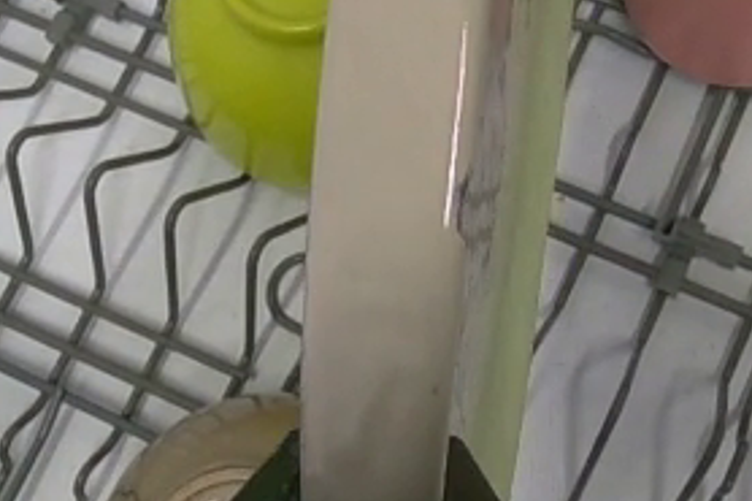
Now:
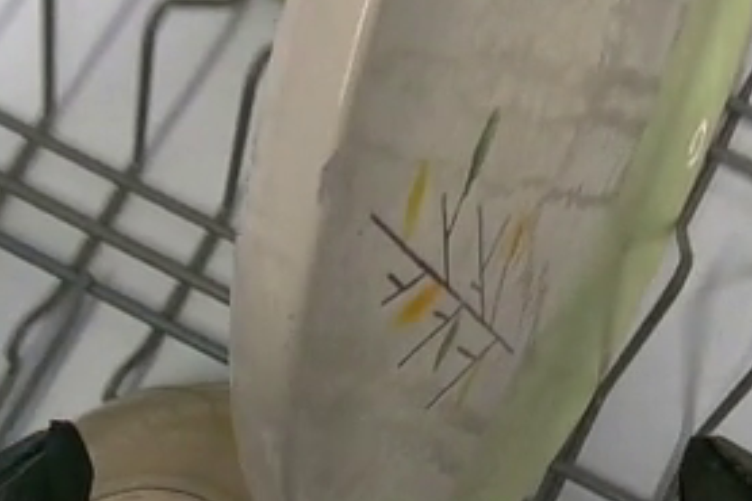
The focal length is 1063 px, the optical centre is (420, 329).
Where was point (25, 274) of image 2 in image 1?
[13, 390]
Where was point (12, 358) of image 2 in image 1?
[4, 459]
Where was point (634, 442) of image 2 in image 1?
[526, 496]
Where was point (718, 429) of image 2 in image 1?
[595, 486]
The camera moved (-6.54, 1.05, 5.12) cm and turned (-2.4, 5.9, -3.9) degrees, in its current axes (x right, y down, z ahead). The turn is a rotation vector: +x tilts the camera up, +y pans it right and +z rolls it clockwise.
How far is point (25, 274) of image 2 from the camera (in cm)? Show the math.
Same point in image 1: (13, 390)
Lens distortion: small
With the camera's turn undone = (13, 390) rotated by (2.4, -5.9, 3.9) degrees = (-119, 314)
Shift in x = -119 - 25 = -144 px
Pixels from centre = -119 - 420 = -539 px
Depth = (focal length * move right - pixels from centre * move ahead) / shift = (1063 * (-6.54) - (-539) * 5.12) / (-144) = (-6952.02 - (-2759.68)) / (-144) = -4192.34 / (-144) = 29.1 cm
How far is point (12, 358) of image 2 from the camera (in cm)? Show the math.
Same point in image 1: (4, 459)
Lens distortion: small
With the camera's turn undone = (4, 459) rotated by (2.4, -5.9, 3.9) degrees = (-133, 386)
Shift in x = -133 - 12 = -145 px
Pixels from centre = -133 - 420 = -553 px
Depth = (focal length * move right - pixels from centre * move ahead) / shift = (1063 * (-6.54) - (-553) * 5.12) / (-145) = (-6952.02 - (-2831.36)) / (-145) = -4120.66 / (-145) = 28.4 cm
